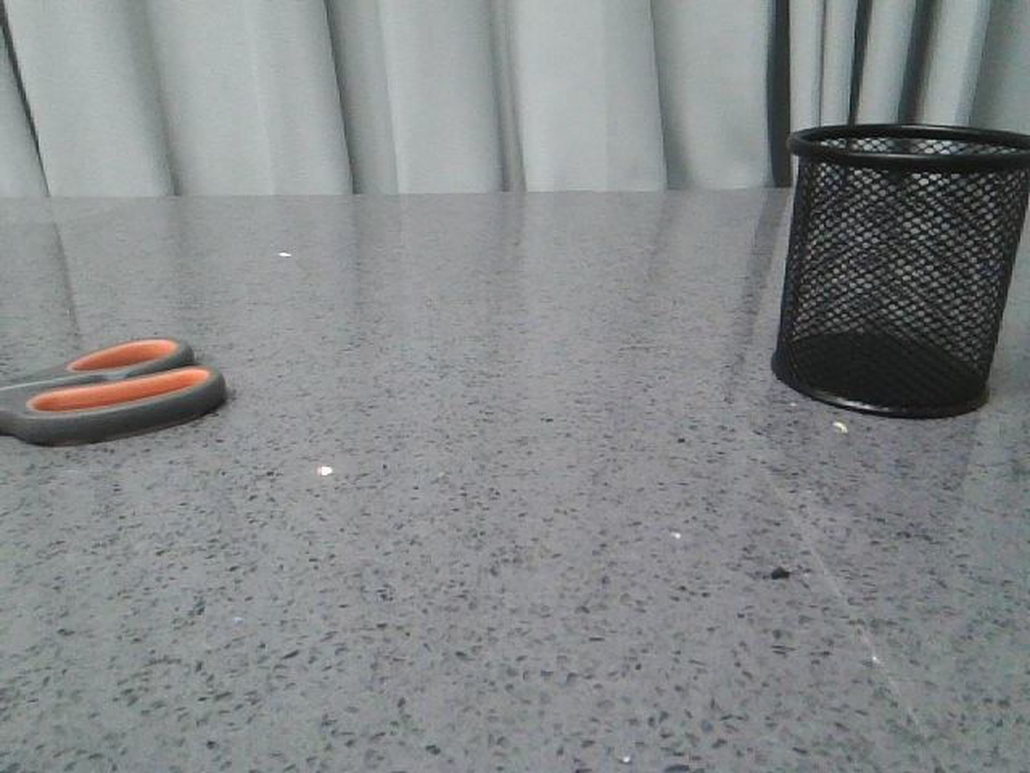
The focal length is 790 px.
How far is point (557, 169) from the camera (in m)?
0.702
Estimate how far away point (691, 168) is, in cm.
74.4
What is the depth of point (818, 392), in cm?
31.1
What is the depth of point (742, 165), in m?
0.738
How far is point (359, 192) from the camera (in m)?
0.748
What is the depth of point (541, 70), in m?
0.677
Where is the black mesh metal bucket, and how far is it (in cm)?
(894, 285), 28.1 cm
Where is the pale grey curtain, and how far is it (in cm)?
(267, 95), 67.1 cm
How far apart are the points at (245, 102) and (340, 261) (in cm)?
16.7
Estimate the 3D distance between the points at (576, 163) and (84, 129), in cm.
42.6
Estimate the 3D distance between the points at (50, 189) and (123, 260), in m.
0.082
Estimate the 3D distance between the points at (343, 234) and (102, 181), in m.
0.213
